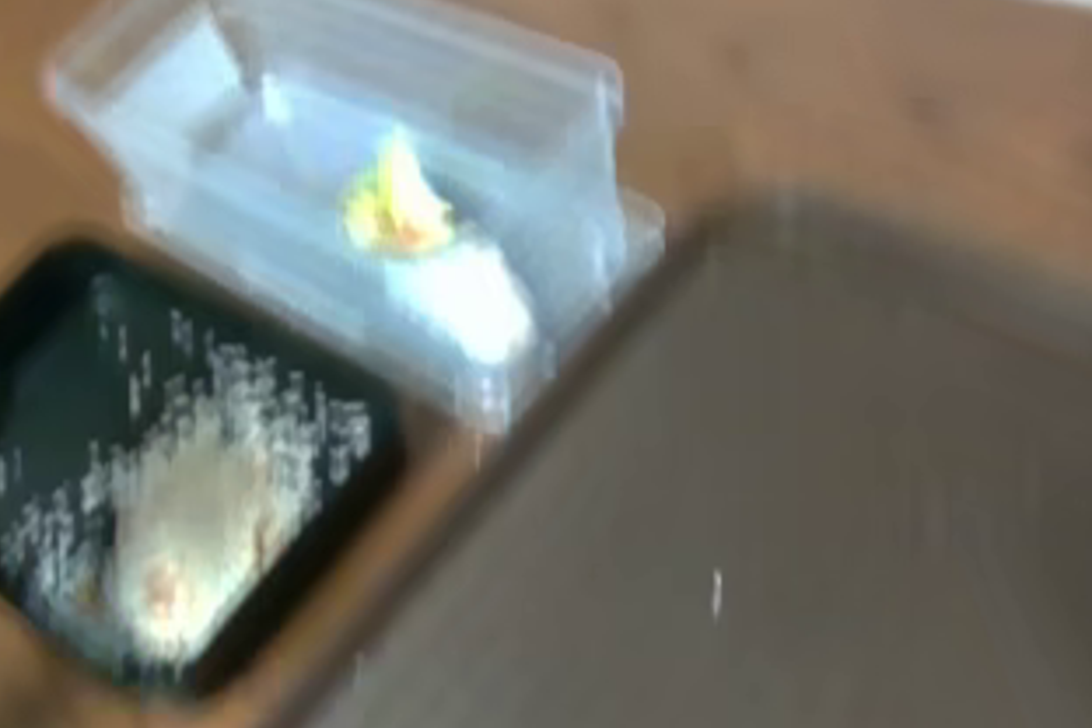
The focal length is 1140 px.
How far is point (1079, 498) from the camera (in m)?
0.441
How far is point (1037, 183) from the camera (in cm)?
52.6
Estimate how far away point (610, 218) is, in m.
0.542
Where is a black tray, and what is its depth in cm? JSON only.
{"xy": [103, 330], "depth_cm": 64.2}
